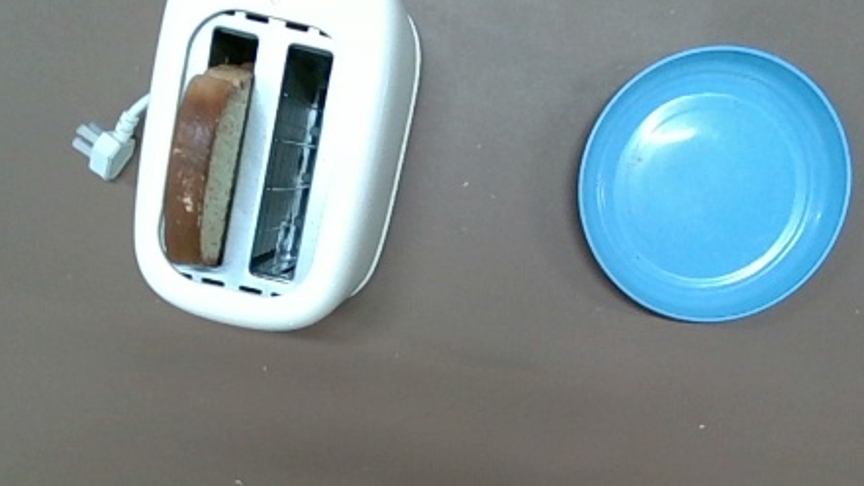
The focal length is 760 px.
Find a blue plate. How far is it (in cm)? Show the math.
Location: (718, 157)
Edges: (714, 48), (714, 320)
Size in the image = 320 - 48 = 272 px
Real size ≈ 19.6 cm
Depth = focal length · real size / size in the image = 760 · 19.6 / 272 = 54.8 cm
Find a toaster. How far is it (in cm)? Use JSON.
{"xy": [283, 0], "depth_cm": 39.9}
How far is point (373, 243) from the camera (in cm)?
52.3
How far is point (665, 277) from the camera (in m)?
0.574
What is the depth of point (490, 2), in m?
0.551
